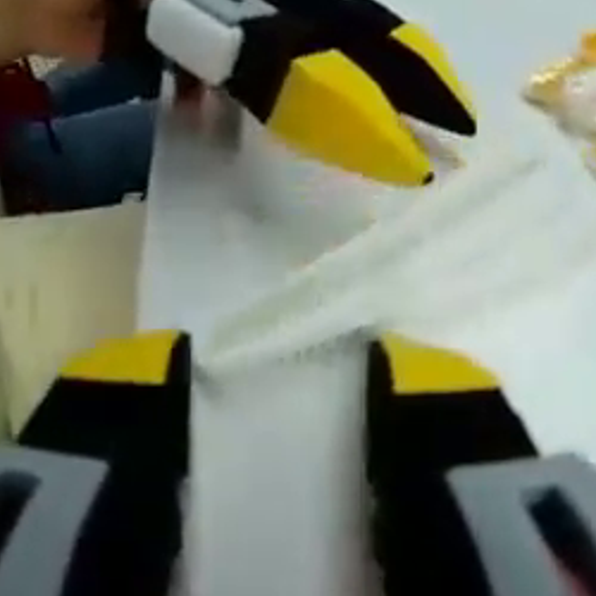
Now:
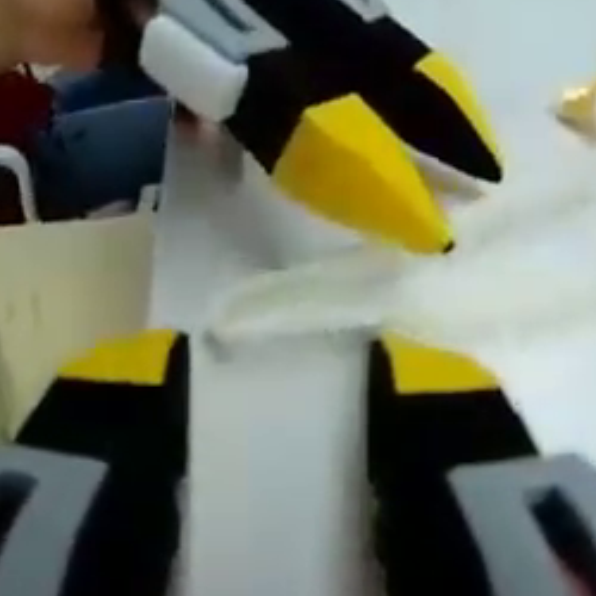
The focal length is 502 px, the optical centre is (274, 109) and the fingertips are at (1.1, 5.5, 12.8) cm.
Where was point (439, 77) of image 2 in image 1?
[414, 43]
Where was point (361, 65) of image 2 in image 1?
[342, 31]
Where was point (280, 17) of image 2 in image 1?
out of view
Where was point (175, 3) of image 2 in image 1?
out of view
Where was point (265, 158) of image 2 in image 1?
[261, 110]
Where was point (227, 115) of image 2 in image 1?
[226, 77]
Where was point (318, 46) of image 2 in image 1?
[303, 15]
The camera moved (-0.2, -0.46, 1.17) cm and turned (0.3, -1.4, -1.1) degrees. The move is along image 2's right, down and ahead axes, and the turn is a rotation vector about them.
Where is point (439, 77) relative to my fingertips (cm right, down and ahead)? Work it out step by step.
In image 1: (414, 43)
Lens distortion: too large to triangulate
Depth: about 16.1 cm
Right of the camera: about 5.5 cm
Down from the camera: about -1.1 cm
From the fingertips = (right, down, depth) - fingertips = (5.5, -1.1, 16.1) - (1.1, 5.5, 12.8) = (4.4, -6.6, 3.3) cm
If I closed now, would that point be between the fingertips? no
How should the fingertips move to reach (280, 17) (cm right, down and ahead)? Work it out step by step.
In image 1: out of view, so can't triangulate
Depth: about 17.5 cm
Right of the camera = (x - centre x) * depth / focal length = (280 - 274) * 17.5 / 502 = 0.2 cm
Down from the camera = (y - centre y) * depth / focal length = (17 - 109) * 17.5 / 502 = -3.2 cm
From the fingertips = (right, down, depth) - fingertips = (0.2, -3.2, 17.5) - (1.1, 5.5, 12.8) = (-0.9, -8.7, 4.7) cm
If I closed now, would that point be between the fingertips? no
